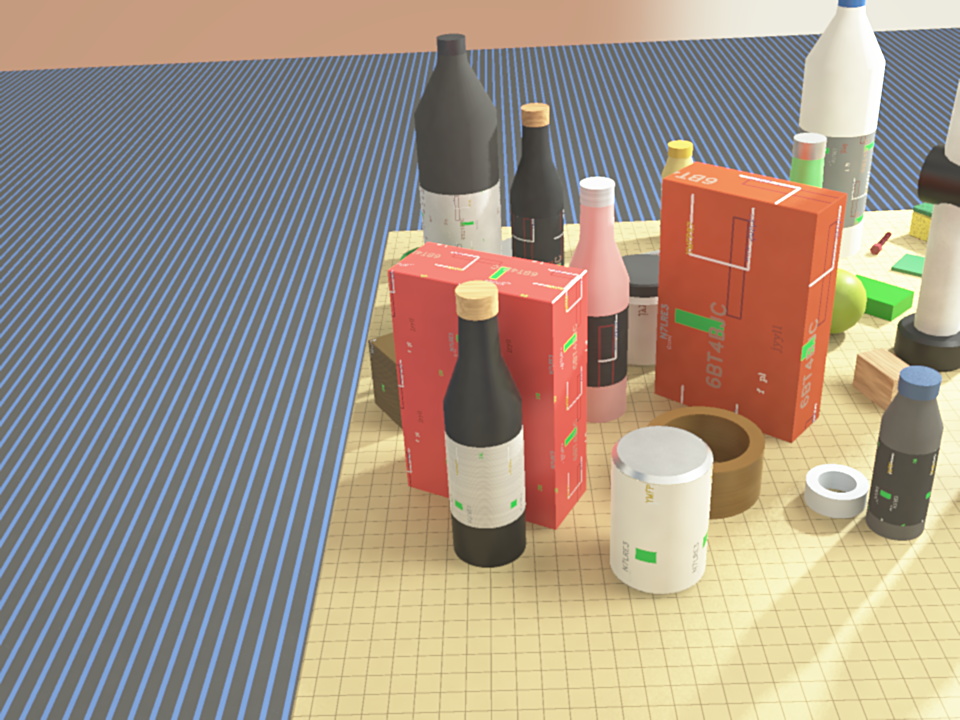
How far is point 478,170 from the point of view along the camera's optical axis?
3.761ft

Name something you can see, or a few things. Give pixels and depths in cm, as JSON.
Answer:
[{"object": "bottle", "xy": [484, 438], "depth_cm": 80.1}]

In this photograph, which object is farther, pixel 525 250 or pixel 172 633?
pixel 172 633

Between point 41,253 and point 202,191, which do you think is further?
point 202,191

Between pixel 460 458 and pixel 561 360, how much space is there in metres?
0.11

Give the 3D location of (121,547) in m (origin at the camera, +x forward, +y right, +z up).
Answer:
(2.127, -0.704, -0.368)

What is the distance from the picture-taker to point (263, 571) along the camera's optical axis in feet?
6.71

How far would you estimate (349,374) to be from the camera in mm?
2681

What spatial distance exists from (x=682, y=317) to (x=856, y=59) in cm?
43.2

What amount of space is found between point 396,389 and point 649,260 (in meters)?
0.31

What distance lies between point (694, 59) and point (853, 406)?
4.43m

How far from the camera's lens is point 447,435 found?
821mm

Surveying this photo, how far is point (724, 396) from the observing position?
102.1 cm

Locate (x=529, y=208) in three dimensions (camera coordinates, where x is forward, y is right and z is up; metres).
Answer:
(1.187, 0.054, 0.166)

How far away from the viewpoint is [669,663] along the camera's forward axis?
2.504ft

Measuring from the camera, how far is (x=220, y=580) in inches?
79.80

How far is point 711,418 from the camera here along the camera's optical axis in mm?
955

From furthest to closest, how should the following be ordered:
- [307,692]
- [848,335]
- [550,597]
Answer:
[848,335] → [550,597] → [307,692]
